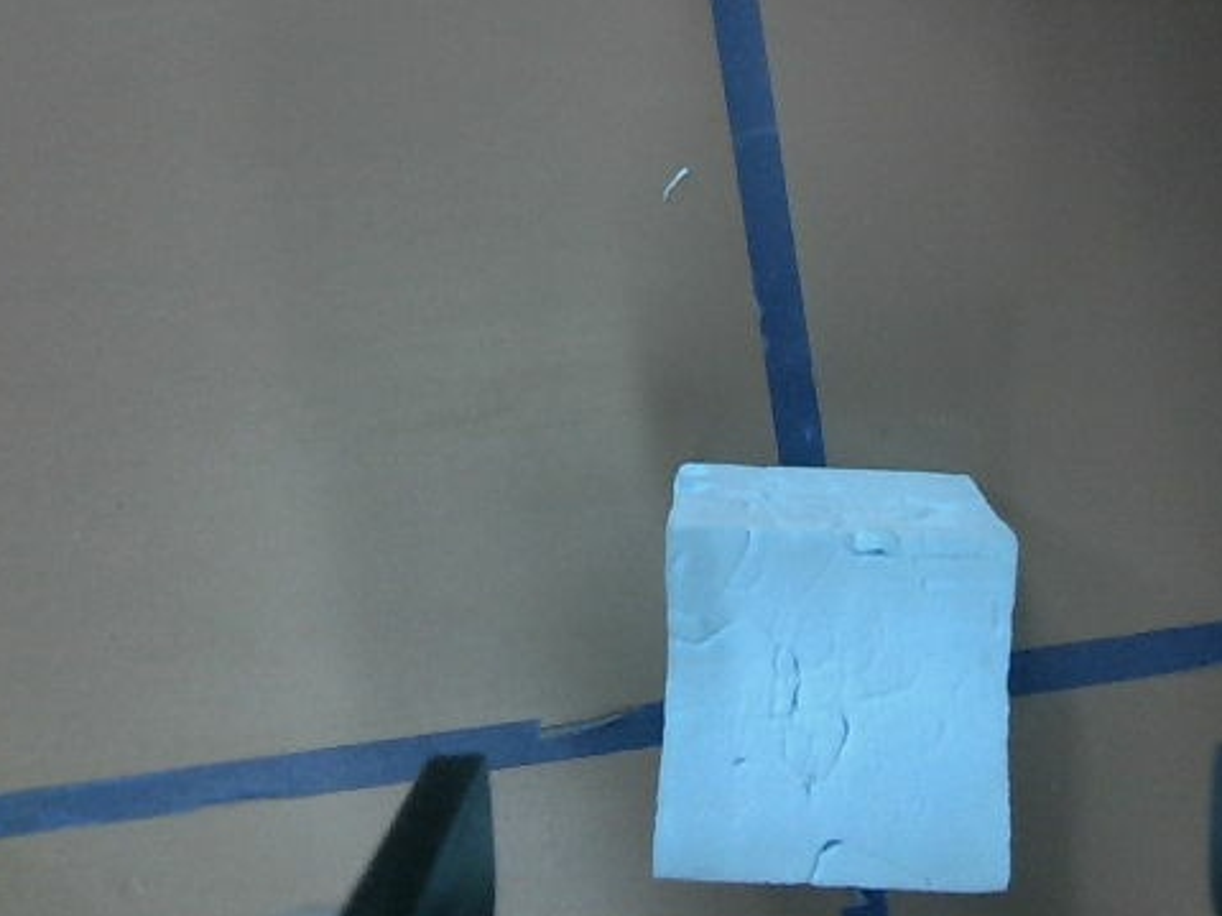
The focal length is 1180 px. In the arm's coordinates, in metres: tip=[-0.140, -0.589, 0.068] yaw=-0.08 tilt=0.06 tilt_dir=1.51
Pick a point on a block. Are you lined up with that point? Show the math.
Block: pixel (835, 682)
Spot straight below the gripper: (830, 693)
Gap right in the picture ≈ 0.001 m
Gap up in the picture ≈ 0.002 m
Picture right, in the arm's axes = (cos(yaw), sin(yaw)) = (cos(-0.08), sin(-0.08)) = (0.997, -0.080)
Picture up, in the arm's axes = (-sin(yaw), cos(yaw)) = (0.080, 0.997)
Move = gap right × picture right + gap up × picture up = 0.001 × (0.997, -0.080) + 0.002 × (0.080, 0.997) = (0.001, 0.002) m
New position = tip + move = (-0.140, -0.589) + (0.001, 0.002) = (-0.139, -0.587) m
Length of the move = √(0.001² + 0.002²) = 0.002 m
Lined up (within 0.02 m)? 0.002 < 0.02, so yes
